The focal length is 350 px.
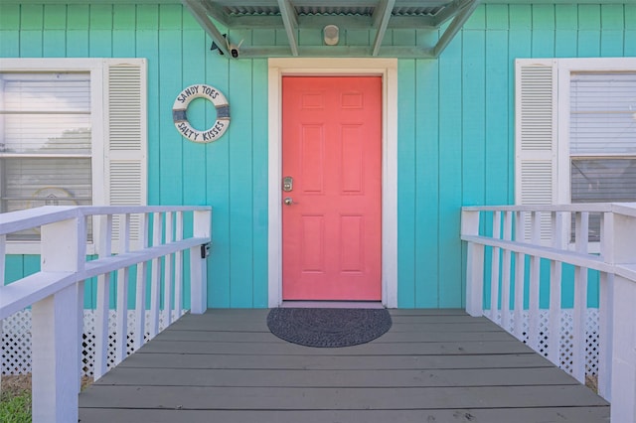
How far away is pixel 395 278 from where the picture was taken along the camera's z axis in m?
2.77

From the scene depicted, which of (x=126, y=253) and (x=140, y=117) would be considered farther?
(x=140, y=117)

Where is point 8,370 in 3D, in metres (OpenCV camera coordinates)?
(-2.45, 1.26, 2.80)

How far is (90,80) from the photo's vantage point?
277cm

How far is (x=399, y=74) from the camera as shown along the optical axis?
2750 millimetres

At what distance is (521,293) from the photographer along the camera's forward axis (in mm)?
2078

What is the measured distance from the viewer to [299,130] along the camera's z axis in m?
2.86

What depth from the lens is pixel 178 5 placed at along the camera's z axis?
274 cm

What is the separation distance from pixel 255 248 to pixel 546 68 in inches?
104

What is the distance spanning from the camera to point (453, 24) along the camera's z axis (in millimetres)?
2268

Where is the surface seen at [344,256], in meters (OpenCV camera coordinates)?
(0.22, 0.37, 2.88)

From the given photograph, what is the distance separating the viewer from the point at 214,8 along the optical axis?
2.36 meters

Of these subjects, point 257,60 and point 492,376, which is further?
point 257,60

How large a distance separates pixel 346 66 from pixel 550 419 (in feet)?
8.08

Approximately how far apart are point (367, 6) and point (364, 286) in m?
2.05

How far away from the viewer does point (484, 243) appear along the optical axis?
2391 mm

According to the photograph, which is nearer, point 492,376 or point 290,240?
point 492,376

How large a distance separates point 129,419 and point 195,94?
2206 millimetres

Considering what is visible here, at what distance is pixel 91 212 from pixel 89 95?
1915 millimetres

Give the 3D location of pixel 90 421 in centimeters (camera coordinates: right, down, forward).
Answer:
(-87, 81, 136)

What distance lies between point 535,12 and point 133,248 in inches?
143
